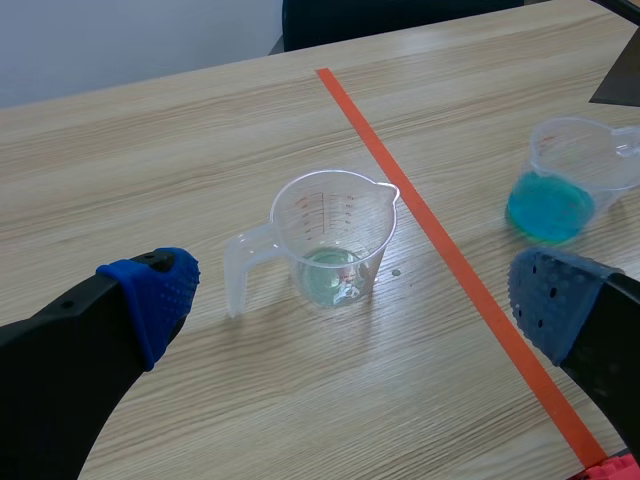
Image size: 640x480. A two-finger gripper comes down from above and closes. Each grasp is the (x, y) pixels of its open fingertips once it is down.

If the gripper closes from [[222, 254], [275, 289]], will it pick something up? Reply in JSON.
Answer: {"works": false, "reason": "off_balance"}

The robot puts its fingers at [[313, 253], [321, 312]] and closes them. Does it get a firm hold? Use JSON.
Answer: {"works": true}

